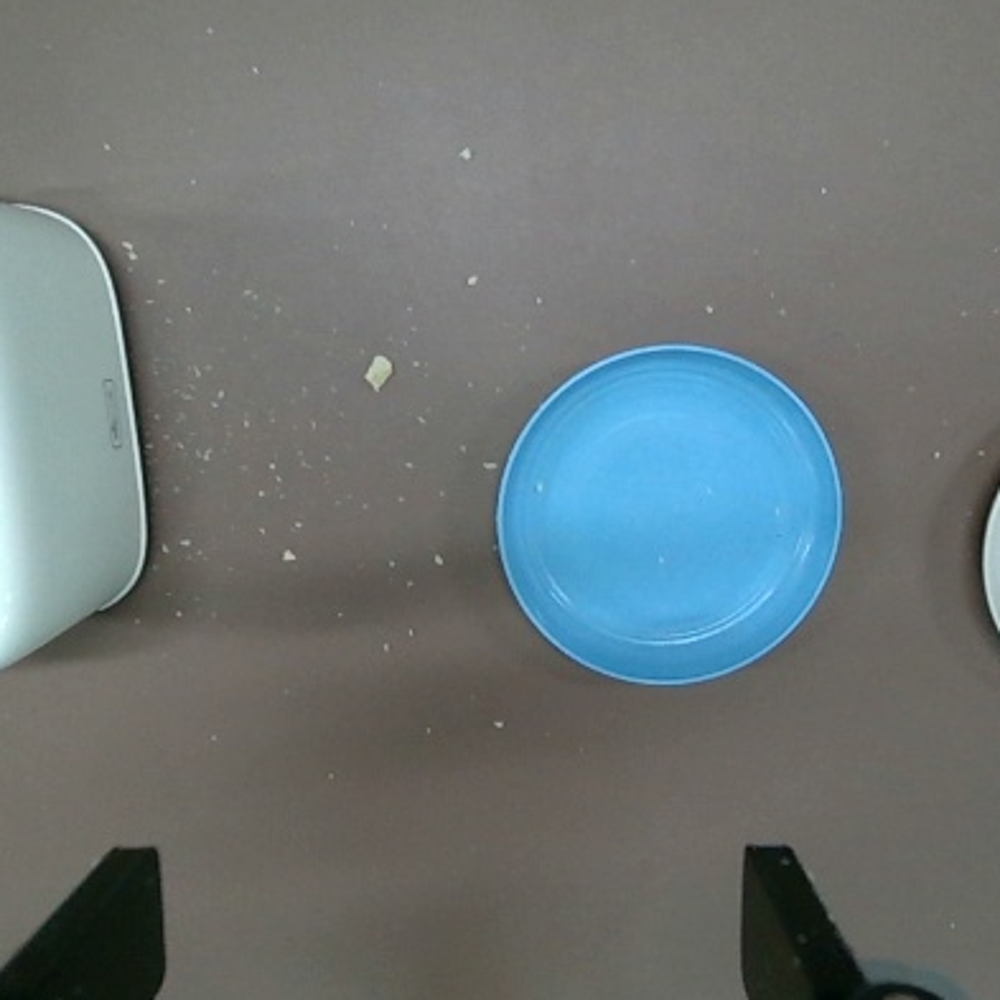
### I'm curious how wide the blue plate is.
7.8 in

